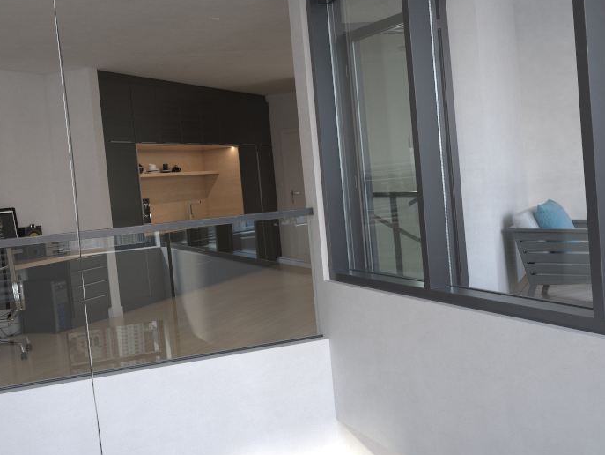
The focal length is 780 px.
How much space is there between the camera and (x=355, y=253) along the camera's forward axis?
17.1 ft

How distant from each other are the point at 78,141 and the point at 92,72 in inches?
29.7

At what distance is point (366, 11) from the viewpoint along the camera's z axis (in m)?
4.73

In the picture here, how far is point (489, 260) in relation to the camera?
3855 millimetres

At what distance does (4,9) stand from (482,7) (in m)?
3.53

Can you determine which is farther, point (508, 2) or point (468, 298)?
point (468, 298)

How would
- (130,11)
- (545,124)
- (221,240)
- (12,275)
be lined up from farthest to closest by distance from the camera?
(130,11)
(221,240)
(12,275)
(545,124)

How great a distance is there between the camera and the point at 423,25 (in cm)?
409

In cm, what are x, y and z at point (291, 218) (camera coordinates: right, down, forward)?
(-8, -6, 533)

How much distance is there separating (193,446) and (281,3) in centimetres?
343

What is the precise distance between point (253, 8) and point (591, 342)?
419cm

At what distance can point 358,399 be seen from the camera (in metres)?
5.01

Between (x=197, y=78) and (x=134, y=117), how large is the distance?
1252mm

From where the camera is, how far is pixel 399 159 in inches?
179

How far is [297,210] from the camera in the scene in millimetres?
5323

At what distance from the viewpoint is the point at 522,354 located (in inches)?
135

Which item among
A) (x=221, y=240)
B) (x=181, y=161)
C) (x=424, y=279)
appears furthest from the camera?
(x=181, y=161)

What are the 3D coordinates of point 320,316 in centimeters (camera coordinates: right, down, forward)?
(12, 62, 545)

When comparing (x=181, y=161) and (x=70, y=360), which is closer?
(x=70, y=360)

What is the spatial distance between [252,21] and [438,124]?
3.12 m

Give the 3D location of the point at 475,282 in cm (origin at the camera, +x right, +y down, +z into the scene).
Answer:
(88, 28, 398)

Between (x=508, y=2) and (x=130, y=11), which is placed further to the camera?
(x=130, y=11)

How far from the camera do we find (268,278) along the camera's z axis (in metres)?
5.28
